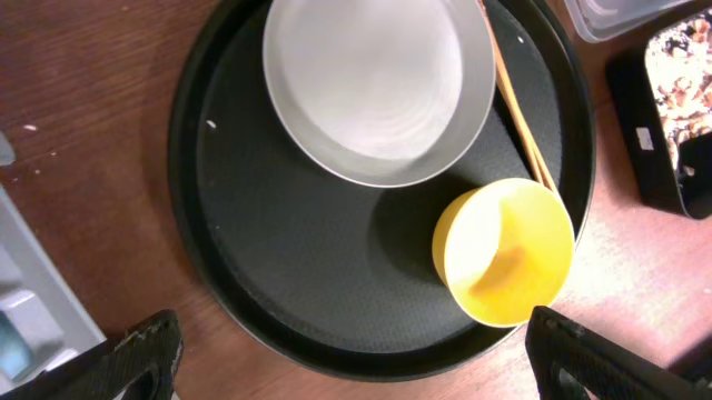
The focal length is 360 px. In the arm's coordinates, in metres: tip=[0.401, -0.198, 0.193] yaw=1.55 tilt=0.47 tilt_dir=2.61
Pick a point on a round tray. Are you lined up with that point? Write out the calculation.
Round tray: pixel (307, 243)
Where the gripper would land: (294, 231)
Offset right in the image ≈ 0.010 m
Offset up in the image ≈ -0.011 m
Image right, in the arm's axes = (cos(yaw), sin(yaw)) = (cos(1.55), sin(1.55)) = (0.021, 1.000)
Image up, in the arm's axes = (-sin(yaw), cos(yaw)) = (-1.000, 0.021)
Move = offset right · image right + offset up · image up = 0.010 · (0.021, 1.000) + (-0.011) · (-1.000, 0.021) = (0.011, 0.010) m
Goal = tip + move = (0.401, -0.198) + (0.011, 0.010) = (0.412, -0.188) m
Length of the move = √(0.011² + 0.010²) = 0.015 m
Lined up (within 0.02 m)? 0.015 < 0.02, so yes
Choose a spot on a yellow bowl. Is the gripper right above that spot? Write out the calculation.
Yellow bowl: pixel (503, 239)
Where the gripper would land: (294, 231)
Offset right in the image ≈ 0.191 m
Offset up in the image ≈ -0.012 m
Image right, in the arm's axes = (cos(yaw), sin(yaw)) = (cos(1.55), sin(1.55)) = (0.021, 1.000)
Image up, in the arm's axes = (-sin(yaw), cos(yaw)) = (-1.000, 0.021)
Move = offset right · image right + offset up · image up = 0.191 · (0.021, 1.000) + (-0.012) · (-1.000, 0.021) = (0.016, 0.191) m
Goal = tip + move = (0.401, -0.198) + (0.016, 0.191) = (0.417, -0.007) m
Length of the move = √(0.016² + 0.191²) = 0.192 m
Lined up (within 0.02 m)? 0.192 ≥ 0.02, so no
